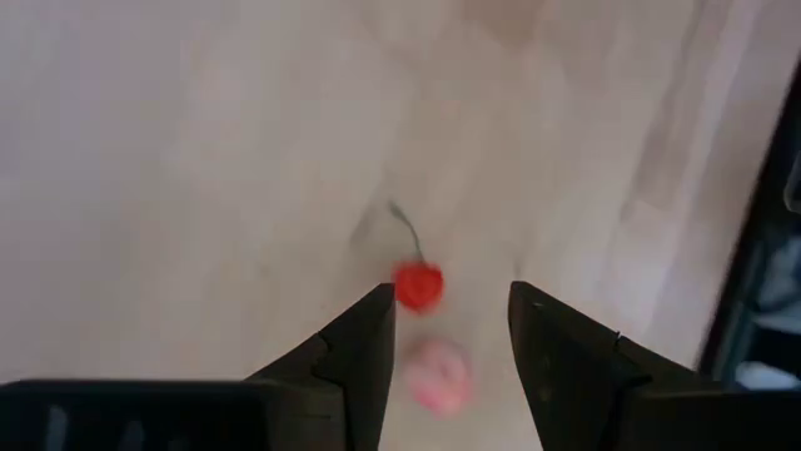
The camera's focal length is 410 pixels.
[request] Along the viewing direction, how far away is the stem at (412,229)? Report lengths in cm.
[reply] about 21.2 centimeters
